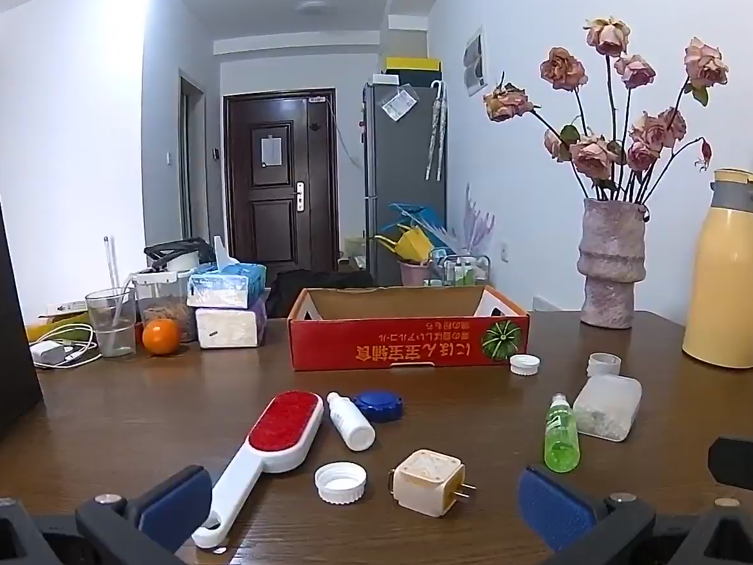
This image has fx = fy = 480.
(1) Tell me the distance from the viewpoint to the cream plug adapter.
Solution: That's 34.3 cm.
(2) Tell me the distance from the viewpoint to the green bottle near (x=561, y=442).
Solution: That's 39.4 cm.
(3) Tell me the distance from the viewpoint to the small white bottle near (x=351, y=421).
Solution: That's 45.1 cm.
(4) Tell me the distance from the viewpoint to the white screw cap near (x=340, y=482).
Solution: That's 37.7 cm.
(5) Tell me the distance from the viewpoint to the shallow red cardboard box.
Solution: That's 64.4 cm.
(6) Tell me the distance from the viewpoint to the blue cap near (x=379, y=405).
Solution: That's 50.5 cm.
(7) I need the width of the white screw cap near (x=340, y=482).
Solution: roughly 4.2 cm
